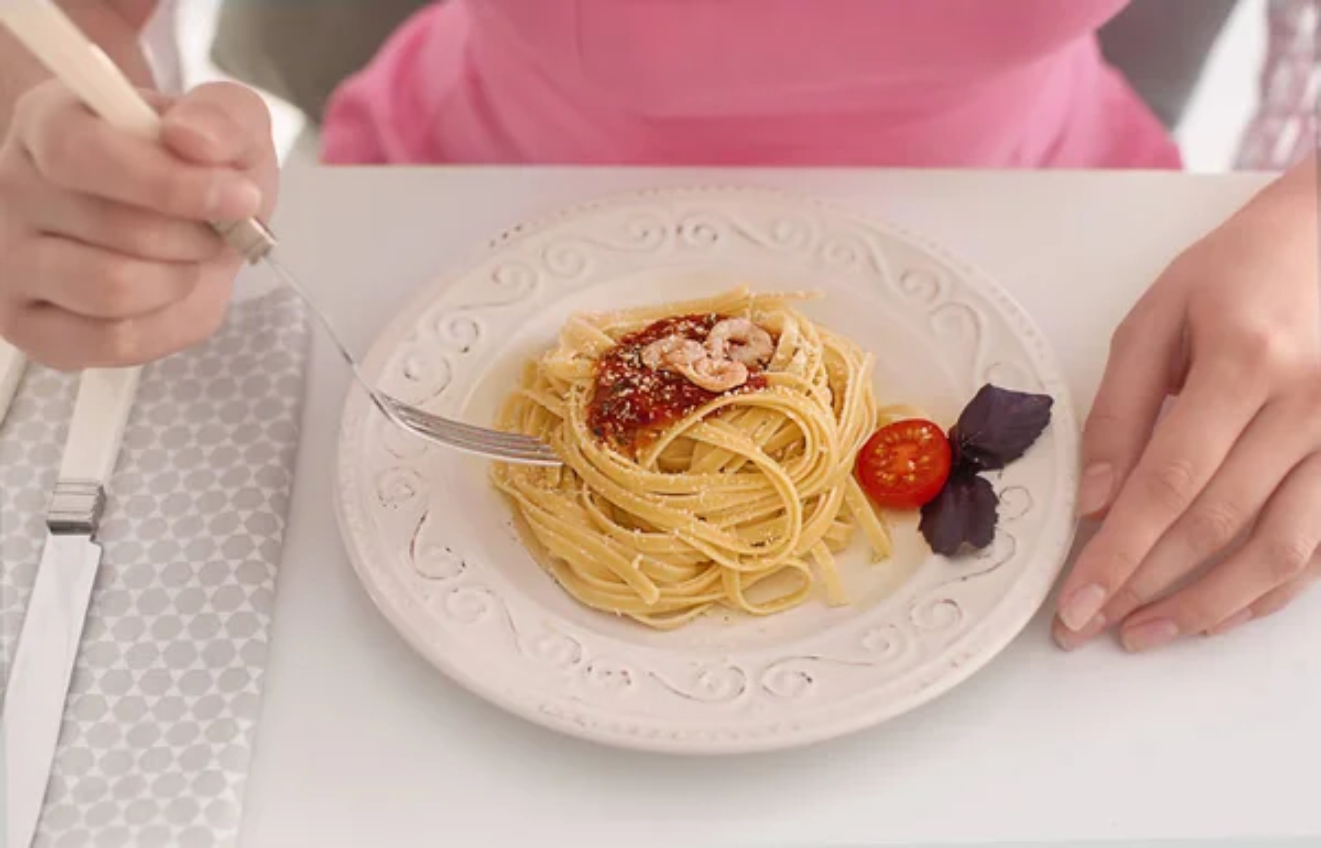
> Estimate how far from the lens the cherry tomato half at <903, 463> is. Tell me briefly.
In camera coordinates, the cherry tomato half at <903, 463> has a depth of 75.5 centimetres.
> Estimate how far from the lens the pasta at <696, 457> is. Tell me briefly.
In camera coordinates, the pasta at <696, 457> has a depth of 78.4 centimetres.
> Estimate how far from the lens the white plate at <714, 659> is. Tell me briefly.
In camera coordinates, the white plate at <714, 659> has a depth of 70.7 centimetres.
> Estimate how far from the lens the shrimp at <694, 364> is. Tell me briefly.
In camera coordinates, the shrimp at <694, 364> has a depth of 76.2 centimetres.
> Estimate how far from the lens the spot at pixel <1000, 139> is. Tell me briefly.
In camera coordinates, the spot at pixel <1000, 139> has a depth of 96.3 centimetres.
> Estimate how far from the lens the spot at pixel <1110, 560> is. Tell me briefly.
In camera coordinates, the spot at pixel <1110, 560> has a depth of 72.0 centimetres.
